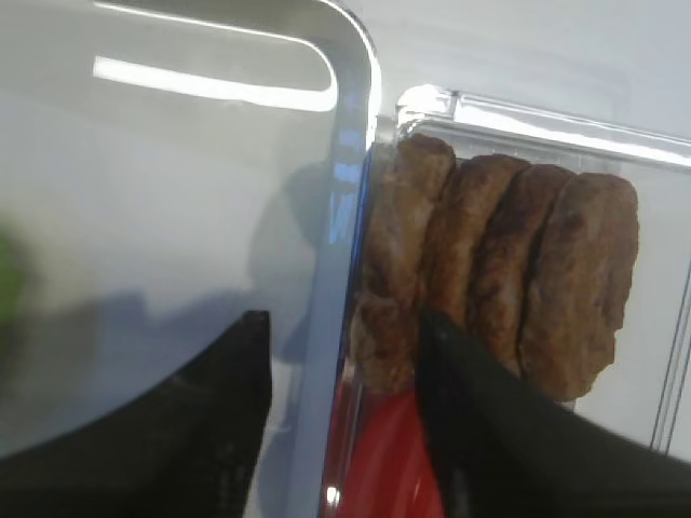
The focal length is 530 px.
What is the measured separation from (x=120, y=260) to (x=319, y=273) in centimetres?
7.7

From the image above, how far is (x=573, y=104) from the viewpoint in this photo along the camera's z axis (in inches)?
9.49

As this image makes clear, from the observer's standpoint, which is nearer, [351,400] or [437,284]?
[437,284]

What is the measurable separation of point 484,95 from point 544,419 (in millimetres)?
184

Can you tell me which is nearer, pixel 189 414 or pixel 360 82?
pixel 189 414

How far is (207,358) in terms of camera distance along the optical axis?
0.306ft

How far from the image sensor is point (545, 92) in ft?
0.779

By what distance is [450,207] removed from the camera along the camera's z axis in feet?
0.571

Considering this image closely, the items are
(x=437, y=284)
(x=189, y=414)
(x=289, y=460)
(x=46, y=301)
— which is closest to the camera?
(x=189, y=414)

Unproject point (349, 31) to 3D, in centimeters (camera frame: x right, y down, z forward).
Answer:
(0.0, -7.6, 19.1)

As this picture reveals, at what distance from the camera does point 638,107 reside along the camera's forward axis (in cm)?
24.9

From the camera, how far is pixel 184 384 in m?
0.084

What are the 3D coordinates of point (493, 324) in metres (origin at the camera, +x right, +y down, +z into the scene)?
(0.050, 0.028, 0.180)

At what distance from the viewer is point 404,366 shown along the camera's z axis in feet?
0.574

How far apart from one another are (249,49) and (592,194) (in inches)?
5.41

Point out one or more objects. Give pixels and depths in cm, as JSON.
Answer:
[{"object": "patties", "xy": [507, 280], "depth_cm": 17.6}]

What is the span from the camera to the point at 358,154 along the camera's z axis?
0.679 feet
